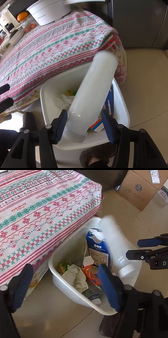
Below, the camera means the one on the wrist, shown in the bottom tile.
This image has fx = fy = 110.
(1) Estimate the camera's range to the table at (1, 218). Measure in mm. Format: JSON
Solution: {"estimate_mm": 181}
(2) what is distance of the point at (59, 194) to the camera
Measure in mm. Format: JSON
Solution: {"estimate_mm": 253}
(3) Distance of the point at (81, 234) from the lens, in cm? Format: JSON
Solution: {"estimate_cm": 32.0}
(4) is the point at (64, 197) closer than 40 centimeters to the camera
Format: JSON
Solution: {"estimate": true}
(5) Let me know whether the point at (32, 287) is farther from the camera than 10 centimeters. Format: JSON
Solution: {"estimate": true}
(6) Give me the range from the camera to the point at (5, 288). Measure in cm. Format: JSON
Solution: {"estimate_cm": 6.5}
